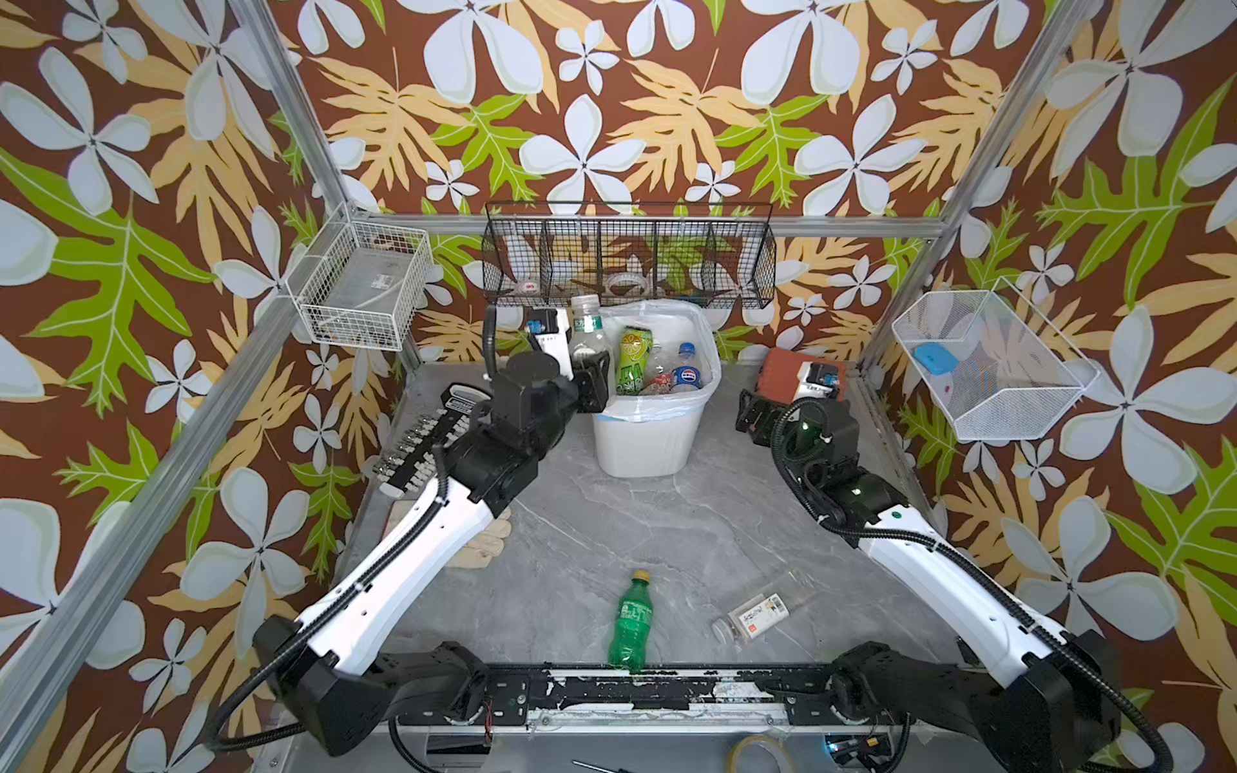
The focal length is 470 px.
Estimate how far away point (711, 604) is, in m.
0.86
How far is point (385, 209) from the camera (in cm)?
93.6
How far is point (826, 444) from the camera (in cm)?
55.4
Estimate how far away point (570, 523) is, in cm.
95.0
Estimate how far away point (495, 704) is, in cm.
74.8
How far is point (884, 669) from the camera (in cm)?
61.3
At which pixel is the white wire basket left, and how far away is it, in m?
(360, 285), 0.863 m
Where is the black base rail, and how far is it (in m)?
(853, 693), 0.662 m
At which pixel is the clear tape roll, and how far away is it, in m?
(620, 283), 0.998 m
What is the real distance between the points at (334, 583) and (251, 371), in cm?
46.2
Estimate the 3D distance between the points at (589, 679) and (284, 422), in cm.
65.9
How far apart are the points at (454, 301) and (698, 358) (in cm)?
59.5
